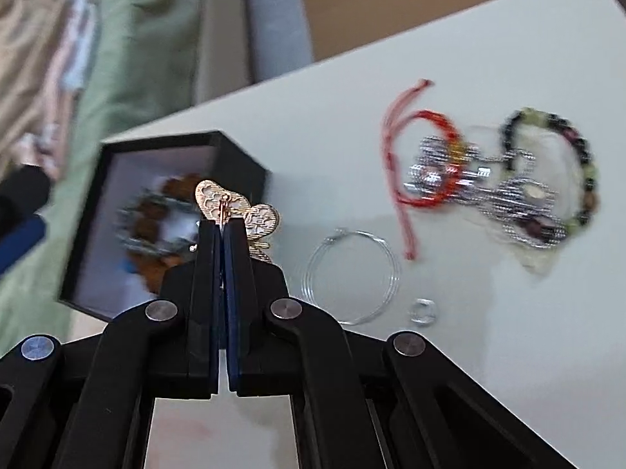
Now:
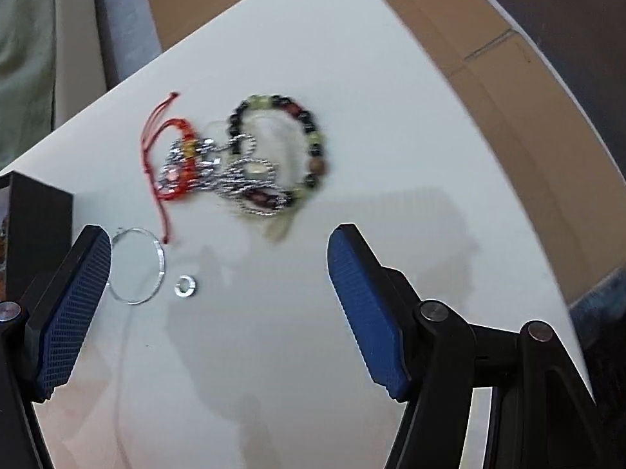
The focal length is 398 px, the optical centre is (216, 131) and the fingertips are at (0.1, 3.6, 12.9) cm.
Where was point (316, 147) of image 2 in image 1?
[590, 181]
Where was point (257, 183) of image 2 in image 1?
[536, 209]
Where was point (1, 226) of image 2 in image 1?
[160, 192]
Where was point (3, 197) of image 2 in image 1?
[182, 158]
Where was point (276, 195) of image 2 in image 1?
[554, 227]
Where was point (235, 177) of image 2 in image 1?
[514, 198]
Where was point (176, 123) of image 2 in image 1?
[432, 117]
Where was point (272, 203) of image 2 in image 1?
[545, 235]
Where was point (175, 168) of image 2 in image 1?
[434, 171]
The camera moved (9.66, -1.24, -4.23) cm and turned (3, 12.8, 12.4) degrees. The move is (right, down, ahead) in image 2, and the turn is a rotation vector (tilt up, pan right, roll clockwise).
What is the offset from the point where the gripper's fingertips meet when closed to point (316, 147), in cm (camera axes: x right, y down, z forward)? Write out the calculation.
Match in image 1: (590, 181)
Lens distortion: too large to triangulate
Depth ≈ 20.2 cm
Right of the camera ≈ 5.2 cm
Down from the camera ≈ 0.9 cm
Offset = (right, down, depth) - fingertips = (5.2, 0.9, 20.2) - (0.1, 3.6, 12.9) = (5.1, -2.7, 7.3) cm
Between the fingers? no
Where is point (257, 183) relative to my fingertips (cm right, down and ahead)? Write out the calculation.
Match in image 1: (536, 209)
Lens distortion: too large to triangulate
Depth ≈ 20.7 cm
Right of the camera = (x - centre x) × depth / focal length = (257 - 216) × 20.7 / 398 = 2.1 cm
Down from the camera = (y - centre y) × depth / focal length = (183 - 131) × 20.7 / 398 = 2.7 cm
Offset = (right, down, depth) - fingertips = (2.1, 2.7, 20.7) - (0.1, 3.6, 12.9) = (2.0, -0.9, 7.8) cm
Between the fingers? no
